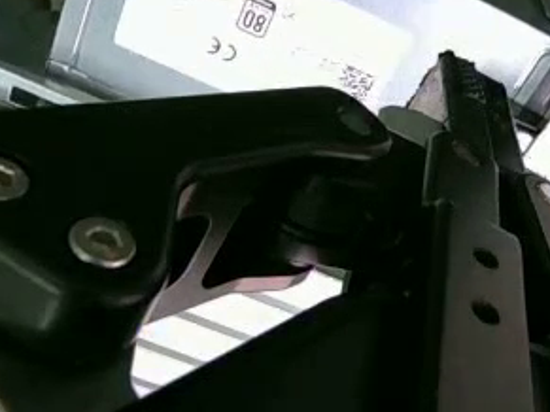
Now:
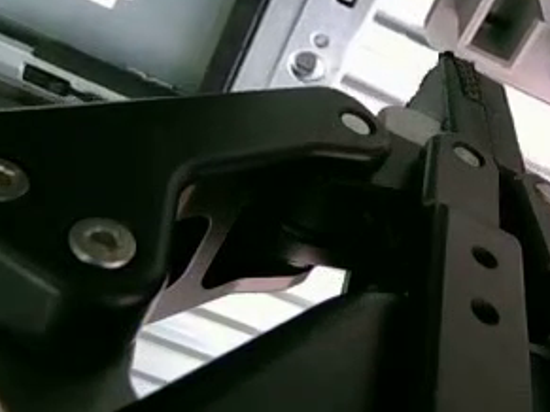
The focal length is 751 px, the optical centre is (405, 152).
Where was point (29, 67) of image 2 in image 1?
hidden
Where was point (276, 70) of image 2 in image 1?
hidden
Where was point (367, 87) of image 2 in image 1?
hidden
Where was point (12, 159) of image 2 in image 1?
on the gripper
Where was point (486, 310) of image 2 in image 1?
on the gripper
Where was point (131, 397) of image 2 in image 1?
on the gripper
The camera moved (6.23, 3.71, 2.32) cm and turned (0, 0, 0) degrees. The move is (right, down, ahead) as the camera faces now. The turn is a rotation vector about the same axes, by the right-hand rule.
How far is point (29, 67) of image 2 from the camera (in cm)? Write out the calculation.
In image 1: hidden, so can't triangulate
Estimated depth ≈ 21.1 cm
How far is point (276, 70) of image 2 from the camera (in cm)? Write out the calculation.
In image 1: hidden, so can't triangulate
Estimated depth ≈ 20.5 cm
